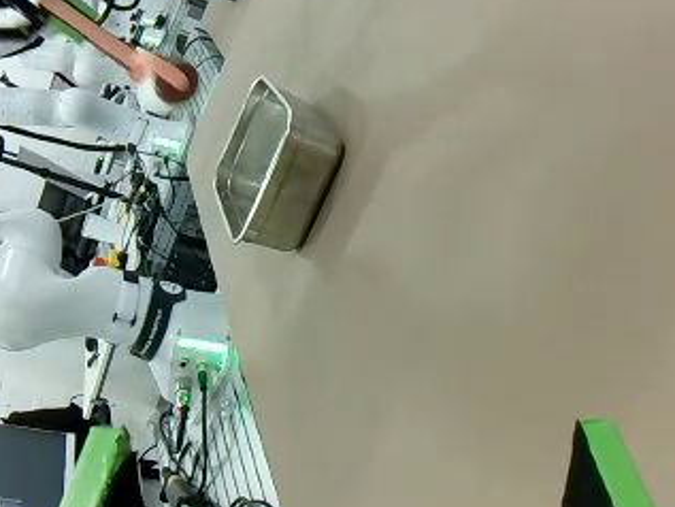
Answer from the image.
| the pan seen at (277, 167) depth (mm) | 613 |
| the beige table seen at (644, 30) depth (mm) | 348 |
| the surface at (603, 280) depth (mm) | 330 |
